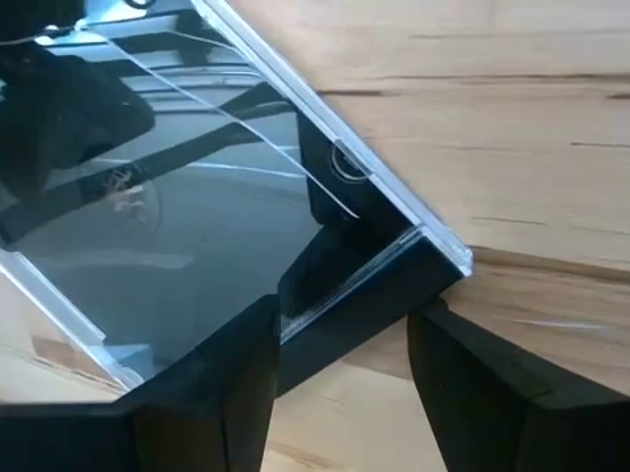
What's the tool-frame vertical offset between the gripper's line and the case seen at (135,157)?
Options: 3.7 centimetres up | 3.7 centimetres down
3.7 centimetres up
How far laterally do the gripper fingers have to travel to be aligned with the case seen at (135,157)?
Options: 5.5 centimetres left | 5.5 centimetres right
5.5 centimetres left
How far back from the lens is the case seen at (135,157)?
Options: 18.8 centimetres | 10.8 centimetres
10.8 centimetres
